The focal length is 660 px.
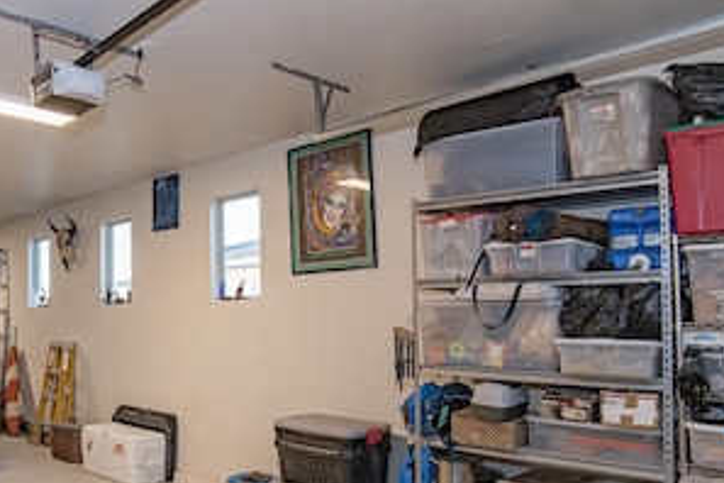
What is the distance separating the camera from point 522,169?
3.42m

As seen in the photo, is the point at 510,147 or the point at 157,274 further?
the point at 157,274

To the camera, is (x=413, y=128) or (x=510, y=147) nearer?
(x=510, y=147)

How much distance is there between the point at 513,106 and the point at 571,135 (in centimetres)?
32

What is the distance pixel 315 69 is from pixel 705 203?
190 cm

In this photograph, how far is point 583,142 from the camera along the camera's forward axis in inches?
128

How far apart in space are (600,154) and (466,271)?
0.81 meters

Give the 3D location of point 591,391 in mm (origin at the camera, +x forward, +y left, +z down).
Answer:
(3387, -1052, 738)

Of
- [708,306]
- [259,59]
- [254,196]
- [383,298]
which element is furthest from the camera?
[254,196]

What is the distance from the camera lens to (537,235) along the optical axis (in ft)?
10.8

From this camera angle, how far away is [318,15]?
121 inches

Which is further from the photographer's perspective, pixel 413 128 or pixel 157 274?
pixel 157 274

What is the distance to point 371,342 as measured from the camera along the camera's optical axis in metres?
4.43

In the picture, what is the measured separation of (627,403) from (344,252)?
2.06m

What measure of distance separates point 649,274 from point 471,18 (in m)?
1.36

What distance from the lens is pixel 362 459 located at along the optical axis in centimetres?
386

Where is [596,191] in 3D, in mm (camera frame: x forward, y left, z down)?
(3398, -1030, -203)

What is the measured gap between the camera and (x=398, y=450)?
13.8 ft

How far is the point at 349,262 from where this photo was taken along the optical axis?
456cm

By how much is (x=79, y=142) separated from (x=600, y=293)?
3.72 m

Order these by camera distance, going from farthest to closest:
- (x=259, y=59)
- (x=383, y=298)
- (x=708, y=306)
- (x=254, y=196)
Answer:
(x=254, y=196) > (x=383, y=298) > (x=259, y=59) > (x=708, y=306)

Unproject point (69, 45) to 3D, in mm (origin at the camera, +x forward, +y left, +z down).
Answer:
(3115, 1427, -947)

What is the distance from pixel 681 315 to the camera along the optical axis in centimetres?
310
